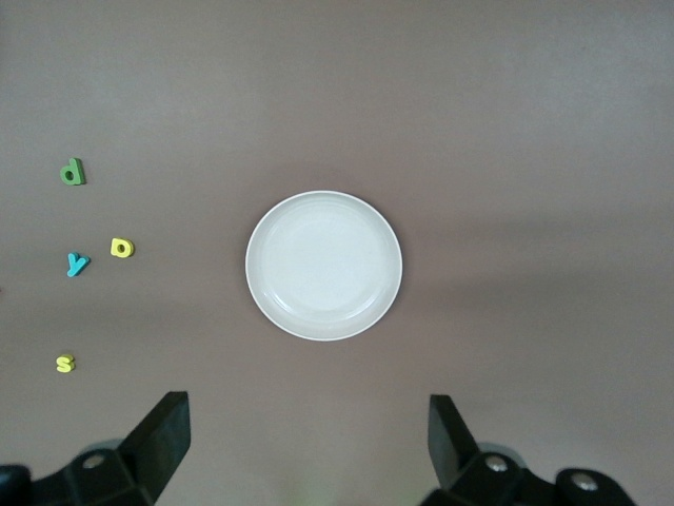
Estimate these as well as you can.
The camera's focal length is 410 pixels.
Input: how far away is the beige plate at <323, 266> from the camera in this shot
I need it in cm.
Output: approx. 53.6 centimetres
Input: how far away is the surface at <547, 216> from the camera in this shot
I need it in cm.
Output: approx. 52.1 centimetres
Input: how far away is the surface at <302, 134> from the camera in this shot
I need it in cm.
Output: approx. 49.9 centimetres
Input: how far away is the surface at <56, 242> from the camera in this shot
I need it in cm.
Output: approx. 53.8 centimetres
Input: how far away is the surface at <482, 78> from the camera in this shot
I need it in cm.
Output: approx. 48.0 centimetres
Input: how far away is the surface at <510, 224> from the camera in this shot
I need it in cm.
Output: approx. 52.4 centimetres
